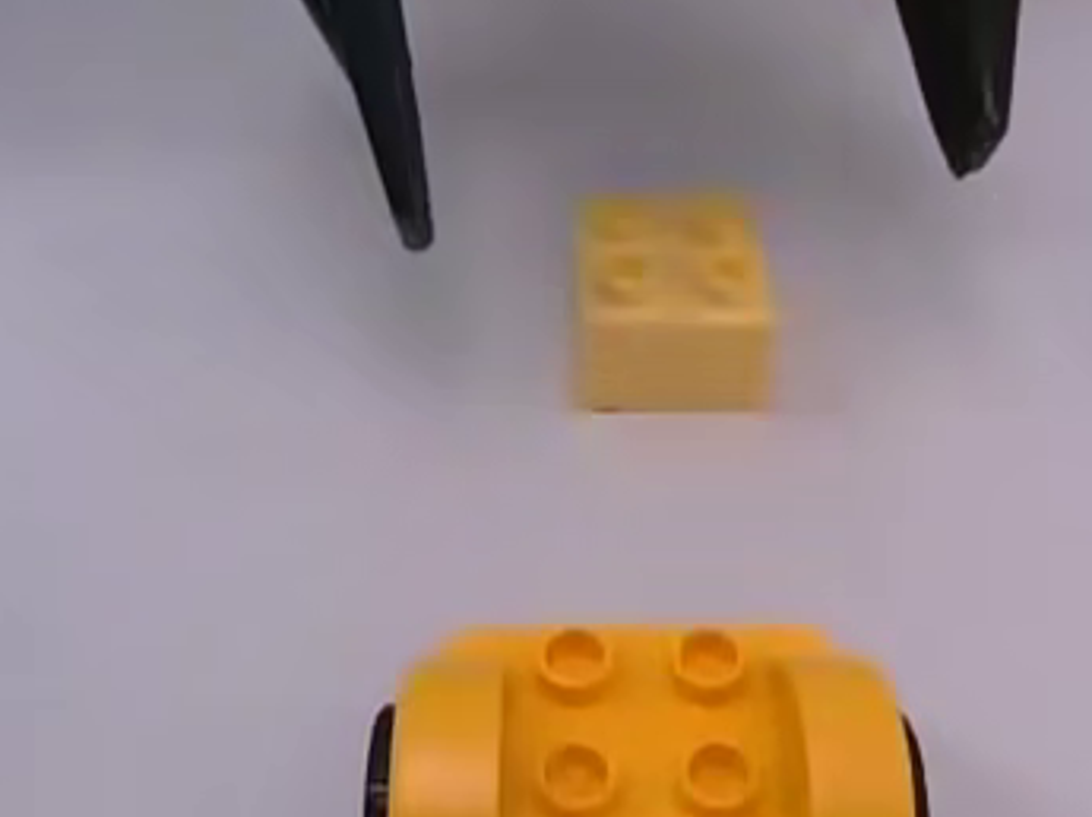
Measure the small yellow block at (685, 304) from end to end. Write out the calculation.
Physical size ≈ 3.2 cm
Opposite edges: (577, 304), (770, 304)
Size in the image = 770 − 577 = 193 px
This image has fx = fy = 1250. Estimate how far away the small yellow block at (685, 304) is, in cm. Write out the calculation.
Distance from the camera = focal length × physical size ÷ size in the image = 1250 × 3.2 ÷ 193 = 20.7 cm
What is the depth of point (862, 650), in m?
0.18
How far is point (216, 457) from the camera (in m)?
0.20
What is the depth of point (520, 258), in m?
0.24
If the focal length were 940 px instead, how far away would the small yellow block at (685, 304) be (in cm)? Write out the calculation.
Distance from the camera = focal length × physical size ÷ size in the image = 940 × 3.2 ÷ 193 = 15.6 cm
